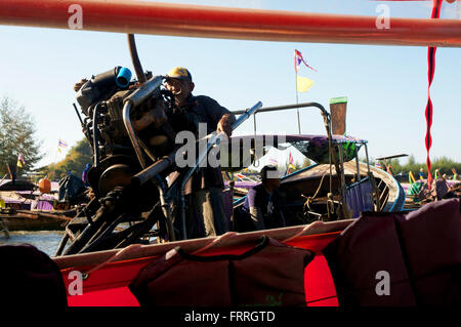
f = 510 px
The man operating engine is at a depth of 3.76 m.
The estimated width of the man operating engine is 0.54 m.
